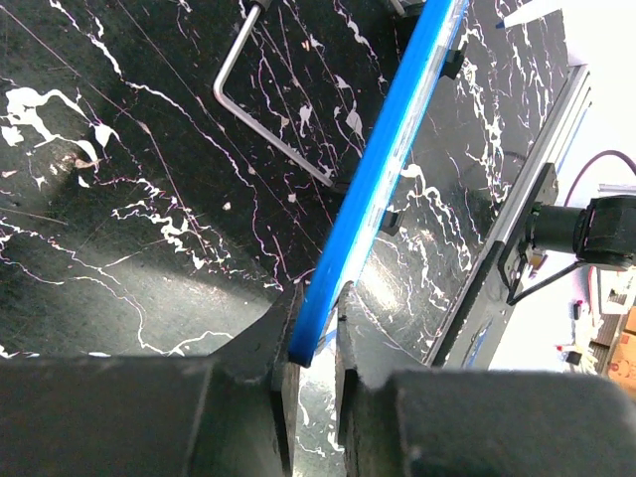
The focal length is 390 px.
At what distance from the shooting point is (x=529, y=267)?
56.2cm

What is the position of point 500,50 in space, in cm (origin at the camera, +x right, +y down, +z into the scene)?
(20.1, -21.4, 42.6)

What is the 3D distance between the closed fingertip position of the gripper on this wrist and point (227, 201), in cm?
10.3

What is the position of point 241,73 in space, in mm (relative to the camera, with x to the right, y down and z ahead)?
(-44, -97, 221)

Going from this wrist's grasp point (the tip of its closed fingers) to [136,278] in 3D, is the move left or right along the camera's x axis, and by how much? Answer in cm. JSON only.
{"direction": "left", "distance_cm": 9.3}

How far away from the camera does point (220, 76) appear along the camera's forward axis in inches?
8.34

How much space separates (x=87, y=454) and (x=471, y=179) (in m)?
0.448

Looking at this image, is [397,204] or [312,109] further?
[397,204]

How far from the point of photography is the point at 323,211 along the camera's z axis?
0.281 metres

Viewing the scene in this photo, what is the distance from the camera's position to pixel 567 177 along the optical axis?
0.651 m

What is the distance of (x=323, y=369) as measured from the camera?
0.309 metres

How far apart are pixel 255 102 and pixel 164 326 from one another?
0.456 ft

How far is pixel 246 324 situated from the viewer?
0.824ft

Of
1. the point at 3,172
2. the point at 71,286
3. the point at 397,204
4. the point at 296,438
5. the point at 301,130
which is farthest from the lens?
the point at 397,204

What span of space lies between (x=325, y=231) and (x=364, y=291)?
0.073 meters

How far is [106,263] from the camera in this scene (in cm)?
18.8

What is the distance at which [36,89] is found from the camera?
0.159 meters

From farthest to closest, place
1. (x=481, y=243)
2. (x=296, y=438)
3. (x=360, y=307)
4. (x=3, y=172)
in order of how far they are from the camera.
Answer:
(x=481, y=243)
(x=296, y=438)
(x=3, y=172)
(x=360, y=307)

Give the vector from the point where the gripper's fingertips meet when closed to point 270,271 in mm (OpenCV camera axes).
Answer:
(-30, 0, 108)

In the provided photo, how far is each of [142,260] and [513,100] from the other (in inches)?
18.19

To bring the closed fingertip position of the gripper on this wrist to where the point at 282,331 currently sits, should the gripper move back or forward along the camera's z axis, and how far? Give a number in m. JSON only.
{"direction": "back", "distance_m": 0.051}

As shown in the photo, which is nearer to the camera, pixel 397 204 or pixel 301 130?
pixel 301 130

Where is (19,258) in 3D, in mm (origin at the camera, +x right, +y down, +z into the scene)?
(-129, 7, 164)

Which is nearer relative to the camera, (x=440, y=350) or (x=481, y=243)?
(x=440, y=350)

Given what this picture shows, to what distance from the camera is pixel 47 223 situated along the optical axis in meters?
0.169

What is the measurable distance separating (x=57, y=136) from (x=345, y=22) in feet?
0.648

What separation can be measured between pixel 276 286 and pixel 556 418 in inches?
9.34
